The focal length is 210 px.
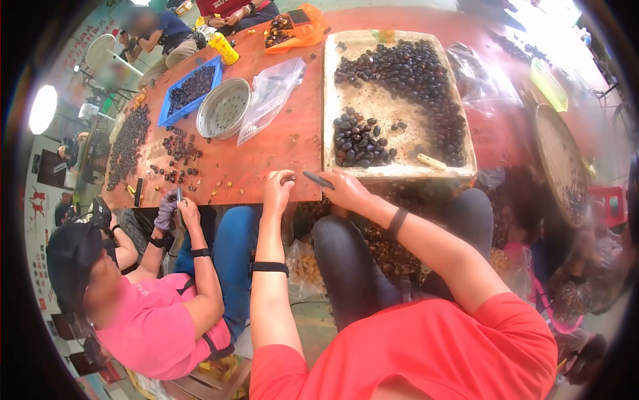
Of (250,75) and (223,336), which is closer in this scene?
(223,336)

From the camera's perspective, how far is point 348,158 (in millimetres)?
524

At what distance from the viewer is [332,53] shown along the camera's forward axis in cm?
59.3

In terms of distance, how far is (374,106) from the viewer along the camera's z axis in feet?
1.862

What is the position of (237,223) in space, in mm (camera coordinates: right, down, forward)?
(-257, 57, 503)

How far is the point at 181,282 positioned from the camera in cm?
48.9

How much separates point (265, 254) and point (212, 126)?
1.747 feet

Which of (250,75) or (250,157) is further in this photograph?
(250,75)

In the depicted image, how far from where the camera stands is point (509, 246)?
0.743 metres

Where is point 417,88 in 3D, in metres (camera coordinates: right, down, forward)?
(0.264, -0.359, 0.533)

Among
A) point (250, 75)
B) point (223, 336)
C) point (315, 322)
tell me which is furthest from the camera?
point (315, 322)

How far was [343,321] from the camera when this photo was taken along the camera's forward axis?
1.520ft

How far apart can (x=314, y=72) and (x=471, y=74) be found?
0.563 meters

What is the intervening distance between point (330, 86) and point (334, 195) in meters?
0.378

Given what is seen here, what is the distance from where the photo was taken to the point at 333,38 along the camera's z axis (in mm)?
597

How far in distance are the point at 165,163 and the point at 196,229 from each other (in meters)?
0.448

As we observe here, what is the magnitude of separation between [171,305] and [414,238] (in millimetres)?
609

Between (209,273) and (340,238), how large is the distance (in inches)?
15.46

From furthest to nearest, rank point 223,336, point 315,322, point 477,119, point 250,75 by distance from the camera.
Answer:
point 315,322
point 250,75
point 477,119
point 223,336

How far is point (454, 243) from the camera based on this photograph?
29.4 centimetres

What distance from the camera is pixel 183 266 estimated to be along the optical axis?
0.792 m

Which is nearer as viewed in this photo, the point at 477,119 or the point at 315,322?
the point at 477,119

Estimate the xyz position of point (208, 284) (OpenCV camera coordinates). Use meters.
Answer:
(-0.352, 0.232, 0.463)
